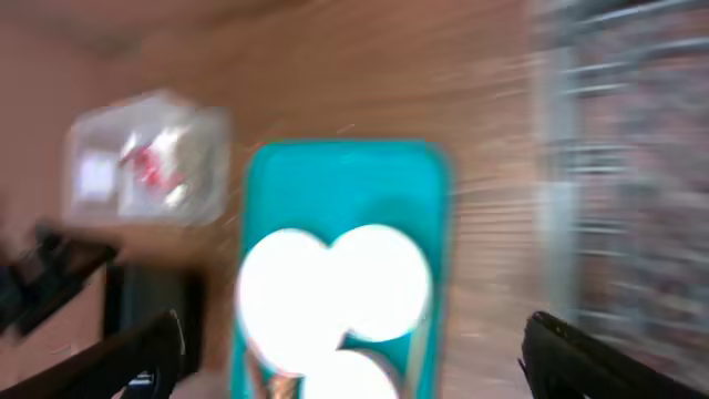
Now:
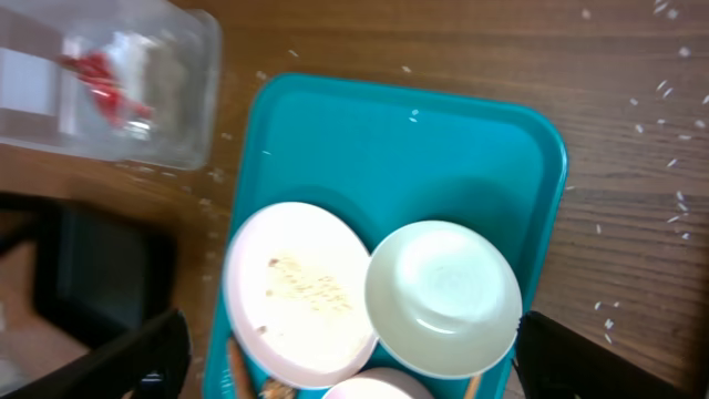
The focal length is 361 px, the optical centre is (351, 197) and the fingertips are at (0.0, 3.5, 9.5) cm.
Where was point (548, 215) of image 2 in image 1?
[447, 213]
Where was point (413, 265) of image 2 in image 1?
[359, 255]
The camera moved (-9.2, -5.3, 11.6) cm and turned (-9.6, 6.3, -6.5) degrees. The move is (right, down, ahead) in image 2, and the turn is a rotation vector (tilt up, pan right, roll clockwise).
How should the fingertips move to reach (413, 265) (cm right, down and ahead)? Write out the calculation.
Match in image 1: (359, 255)
Lens distortion: small
Corrected for the turn = (359, 255) rotated by (9.6, -6.3, 6.5) degrees = (316, 192)
Parallax in x = 316 - 413 = -97 px
Pixels from centre = 316 - 351 = -35 px
Depth = (focal length × move right - pixels from centre × move ahead) / parallax = (361 × (-9.2) - (-35) × 11.6) / (-97) = (-3321.2 - (-406)) / (-97) = -2915.2 / (-97) = 30.1 cm
Right of the camera = (x - centre x) × depth / focal length = (413 - 351) × 30.1 / 361 = 5.2 cm
Down from the camera = (y - centre y) × depth / focal length = (265 - 197) × 30.1 / 361 = 5.7 cm
Offset = (right, down, depth) - fingertips = (5.2, 5.7, 30.1) - (0.0, 3.5, 9.5) = (5.2, 2.2, 20.6) cm
Would the fingertips close on that exact spot? no
